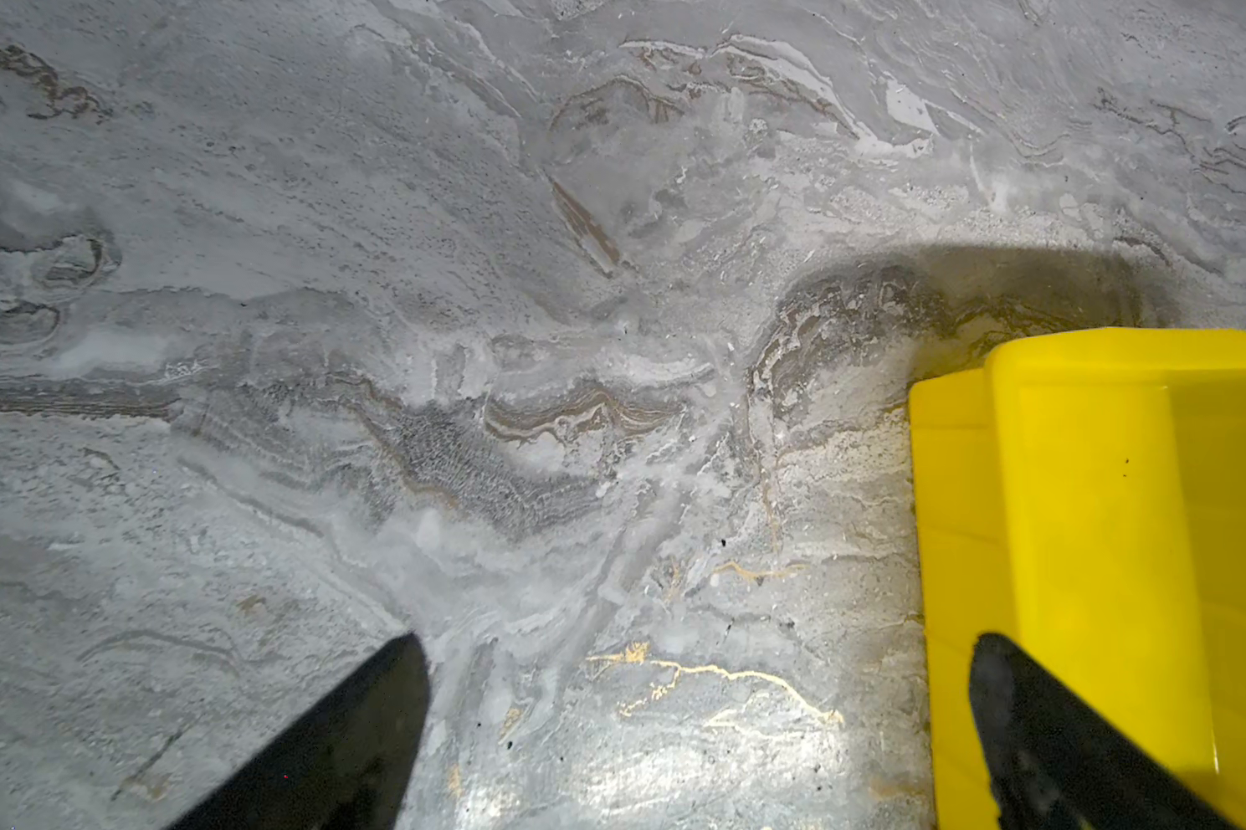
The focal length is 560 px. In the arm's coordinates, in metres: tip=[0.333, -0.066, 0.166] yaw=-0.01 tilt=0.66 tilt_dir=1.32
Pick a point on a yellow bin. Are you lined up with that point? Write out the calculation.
Yellow bin: pixel (1143, 525)
Going straight down, the gripper lands at: (632, 546)
Offset right in the image ≈ 0.272 m
Offset up in the image ≈ 0.001 m
Image right, in the arm's axes = (cos(yaw), sin(yaw)) = (cos(-0.01), sin(-0.01)) = (1.000, -0.010)
Image up, in the arm's axes = (-sin(yaw), cos(yaw)) = (0.010, 1.000)
Move = offset right × image right + offset up × image up = 0.272 × (1.000, -0.010) + 0.001 × (0.010, 1.000) = (0.272, -0.002) m
Target = tip + move = (0.333, -0.066) + (0.272, -0.002) = (0.605, -0.068) m
Distance to move = √(0.272² + (-0.002)²) = 0.272 m
Lined up (within 0.02 m)? 0.272 ≥ 0.02, so no
